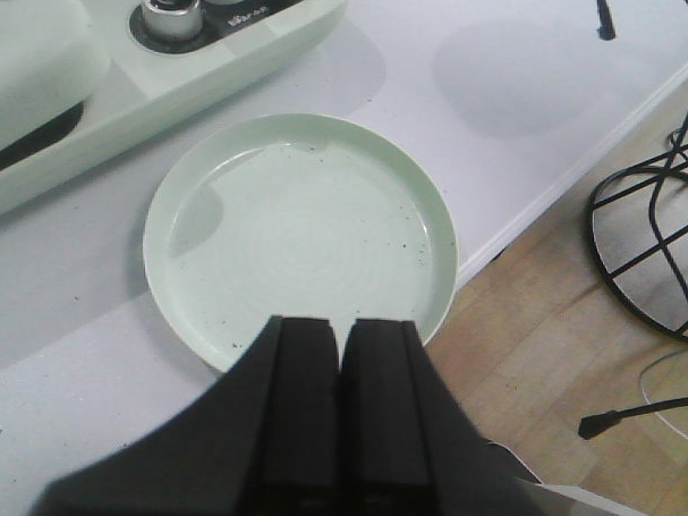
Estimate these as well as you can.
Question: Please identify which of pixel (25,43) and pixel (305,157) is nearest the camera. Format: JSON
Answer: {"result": "pixel (25,43)"}

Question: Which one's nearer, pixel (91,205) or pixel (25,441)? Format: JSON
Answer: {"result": "pixel (25,441)"}

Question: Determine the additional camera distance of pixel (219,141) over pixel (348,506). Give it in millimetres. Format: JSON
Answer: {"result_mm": 274}

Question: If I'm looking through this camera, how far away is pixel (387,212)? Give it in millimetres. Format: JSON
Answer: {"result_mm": 364}

